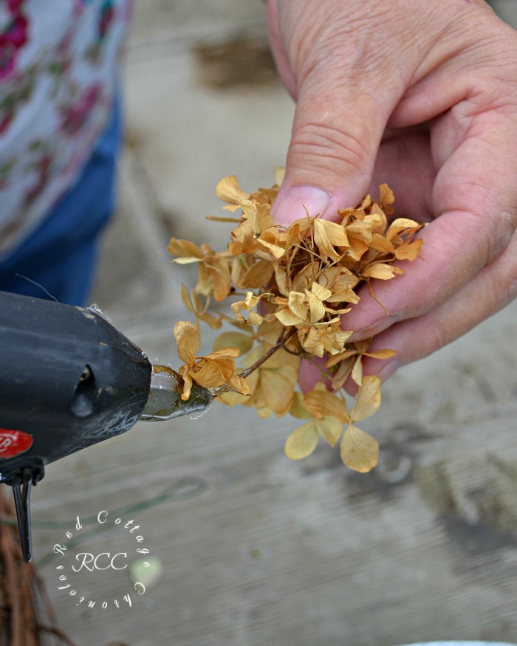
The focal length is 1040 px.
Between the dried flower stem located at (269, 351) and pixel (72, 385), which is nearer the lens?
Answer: Going with pixel (72, 385).
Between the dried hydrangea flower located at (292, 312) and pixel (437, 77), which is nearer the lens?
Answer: Going with the dried hydrangea flower located at (292, 312).
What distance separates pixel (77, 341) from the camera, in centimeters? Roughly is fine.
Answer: The depth is 25 cm.
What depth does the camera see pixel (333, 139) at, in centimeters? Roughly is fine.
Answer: Somewhere near 31 cm.
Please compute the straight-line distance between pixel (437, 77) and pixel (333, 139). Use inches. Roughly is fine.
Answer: Approximately 2 in.
